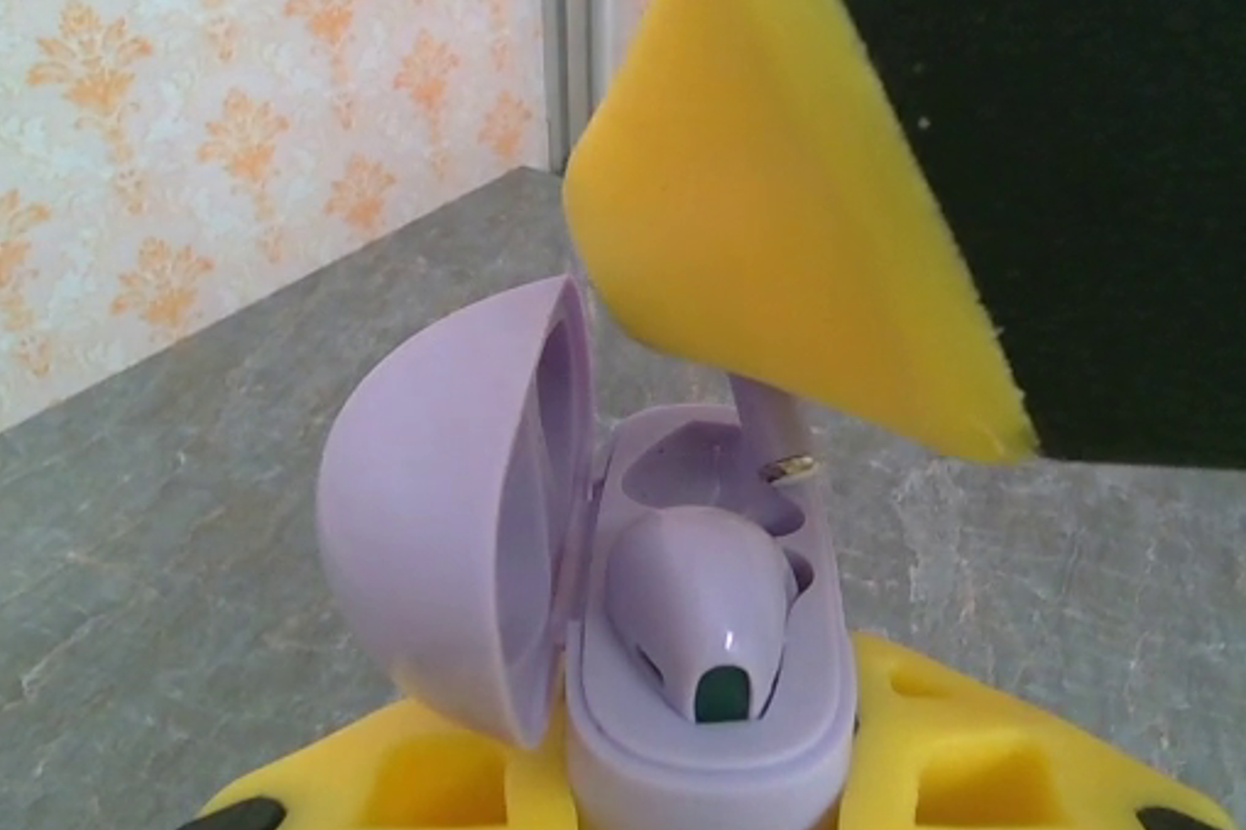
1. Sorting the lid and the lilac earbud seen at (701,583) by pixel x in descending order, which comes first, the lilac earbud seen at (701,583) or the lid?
the lilac earbud
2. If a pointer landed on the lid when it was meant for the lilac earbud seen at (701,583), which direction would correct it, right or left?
right
